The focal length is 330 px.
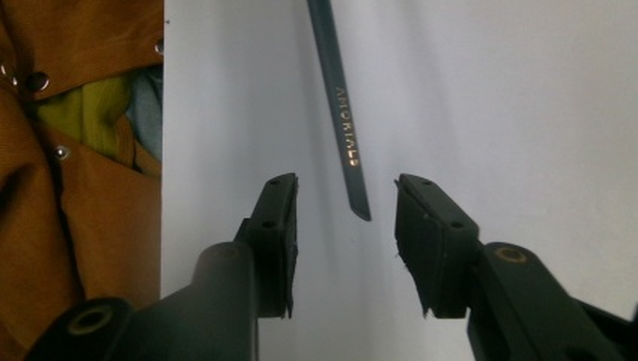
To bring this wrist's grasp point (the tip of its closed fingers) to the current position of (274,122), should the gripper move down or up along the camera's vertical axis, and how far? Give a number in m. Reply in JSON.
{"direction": "up", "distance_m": 0.036}

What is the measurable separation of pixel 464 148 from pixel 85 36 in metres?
0.26

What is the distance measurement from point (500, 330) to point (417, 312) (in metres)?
0.10

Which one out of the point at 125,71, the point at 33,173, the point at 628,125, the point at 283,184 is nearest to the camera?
the point at 283,184

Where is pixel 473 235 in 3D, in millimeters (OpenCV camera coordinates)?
(33, 12, 70)

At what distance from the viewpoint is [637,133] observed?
0.14 m

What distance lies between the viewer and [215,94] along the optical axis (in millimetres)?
174

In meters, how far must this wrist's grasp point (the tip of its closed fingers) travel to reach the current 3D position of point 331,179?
0.05

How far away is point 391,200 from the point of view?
15.7cm

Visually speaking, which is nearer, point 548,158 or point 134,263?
point 548,158

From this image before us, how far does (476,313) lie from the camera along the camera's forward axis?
0.07m

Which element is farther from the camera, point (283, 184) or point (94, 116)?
point (94, 116)

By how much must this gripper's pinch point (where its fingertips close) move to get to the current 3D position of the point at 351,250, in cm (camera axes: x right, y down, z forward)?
(0.7, 2.8, 4.8)

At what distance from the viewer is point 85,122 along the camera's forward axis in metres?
0.22

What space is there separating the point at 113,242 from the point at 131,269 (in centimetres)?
2.3

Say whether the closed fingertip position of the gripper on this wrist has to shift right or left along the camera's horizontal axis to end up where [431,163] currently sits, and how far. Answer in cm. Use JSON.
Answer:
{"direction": "right", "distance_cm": 4.4}

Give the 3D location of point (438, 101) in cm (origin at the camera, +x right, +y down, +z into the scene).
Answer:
(5.6, -3.7, 15.3)

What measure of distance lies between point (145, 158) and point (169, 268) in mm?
99

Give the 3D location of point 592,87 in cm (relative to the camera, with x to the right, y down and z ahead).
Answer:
(11.9, -4.0, 14.1)

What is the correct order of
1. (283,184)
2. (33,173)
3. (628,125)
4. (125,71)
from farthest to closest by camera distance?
1. (125,71)
2. (33,173)
3. (628,125)
4. (283,184)

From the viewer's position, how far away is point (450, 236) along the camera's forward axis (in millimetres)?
70

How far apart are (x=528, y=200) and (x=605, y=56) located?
70mm

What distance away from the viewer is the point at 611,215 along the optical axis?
0.14 m

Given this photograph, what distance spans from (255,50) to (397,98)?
7.8cm

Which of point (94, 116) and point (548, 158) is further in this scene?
point (94, 116)

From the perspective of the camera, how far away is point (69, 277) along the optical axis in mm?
243

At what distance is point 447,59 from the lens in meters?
0.15
